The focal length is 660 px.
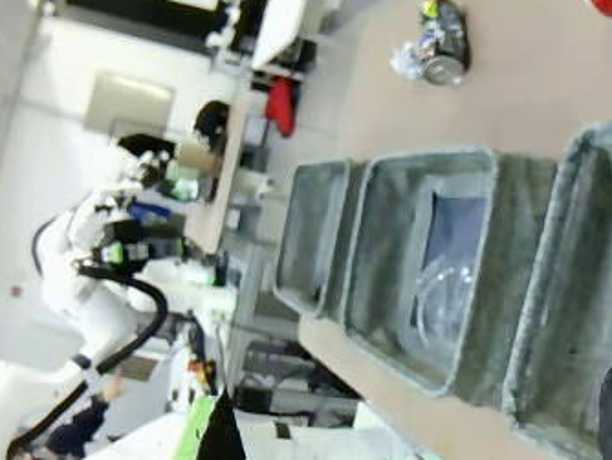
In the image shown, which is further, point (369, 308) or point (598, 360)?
point (369, 308)

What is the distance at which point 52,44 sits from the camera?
5612mm

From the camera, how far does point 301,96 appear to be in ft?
16.939

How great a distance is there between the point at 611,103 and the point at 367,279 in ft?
1.230

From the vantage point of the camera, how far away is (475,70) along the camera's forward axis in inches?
29.78

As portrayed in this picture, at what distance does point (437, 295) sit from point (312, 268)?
44.1 cm

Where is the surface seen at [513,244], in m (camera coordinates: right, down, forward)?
(0.171, 0.012, 0.533)

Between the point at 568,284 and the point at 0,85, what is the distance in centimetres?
549.9

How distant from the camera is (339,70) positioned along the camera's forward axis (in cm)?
433.1

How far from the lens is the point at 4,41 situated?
16.067 ft

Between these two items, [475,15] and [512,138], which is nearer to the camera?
[512,138]

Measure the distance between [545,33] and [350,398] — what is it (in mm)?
2253

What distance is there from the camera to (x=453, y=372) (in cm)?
52.2

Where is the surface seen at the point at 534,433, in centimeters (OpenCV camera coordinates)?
(14.8, 13.6, 41.0)

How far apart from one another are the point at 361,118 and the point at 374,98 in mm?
57

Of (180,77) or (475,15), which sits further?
(180,77)

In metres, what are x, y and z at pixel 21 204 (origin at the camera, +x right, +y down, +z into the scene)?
(-2.531, -0.219, 5.562)

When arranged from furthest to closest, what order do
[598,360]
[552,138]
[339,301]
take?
[339,301]
[552,138]
[598,360]

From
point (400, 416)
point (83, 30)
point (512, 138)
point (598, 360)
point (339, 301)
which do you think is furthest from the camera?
point (83, 30)

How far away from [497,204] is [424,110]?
37.7 centimetres

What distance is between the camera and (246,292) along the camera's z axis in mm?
2471

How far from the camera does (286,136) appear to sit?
205.50 inches

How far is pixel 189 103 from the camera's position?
6.013 meters
